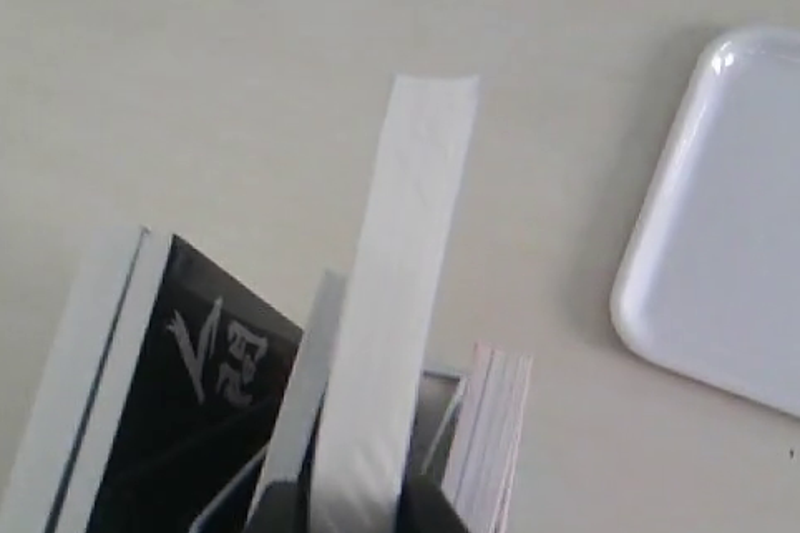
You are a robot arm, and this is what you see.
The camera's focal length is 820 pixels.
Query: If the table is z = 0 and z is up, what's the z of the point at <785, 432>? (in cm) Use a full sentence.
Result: Relative to the table, the height of the point at <785, 432> is 0.0 cm.
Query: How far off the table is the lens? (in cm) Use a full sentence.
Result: The camera is 44.3 cm above the table.
